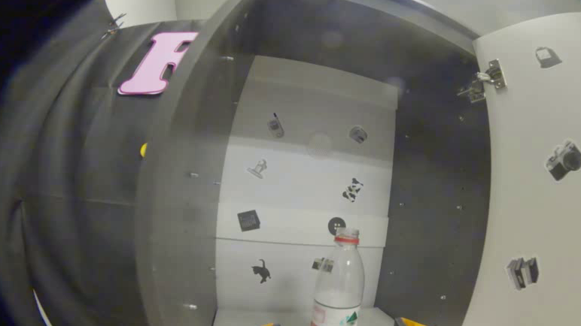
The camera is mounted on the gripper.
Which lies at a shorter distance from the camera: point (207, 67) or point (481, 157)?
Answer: Point (207, 67)
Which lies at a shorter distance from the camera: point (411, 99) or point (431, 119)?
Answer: Point (431, 119)
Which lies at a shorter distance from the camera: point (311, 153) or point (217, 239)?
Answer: Point (217, 239)
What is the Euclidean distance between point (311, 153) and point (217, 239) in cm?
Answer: Approx. 28.5 centimeters
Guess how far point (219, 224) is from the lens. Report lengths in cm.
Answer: Approx. 45.6 centimeters
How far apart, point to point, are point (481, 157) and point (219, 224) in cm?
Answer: Approx. 48.6 centimeters
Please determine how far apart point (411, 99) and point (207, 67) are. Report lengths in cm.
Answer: Approx. 47.0 centimeters
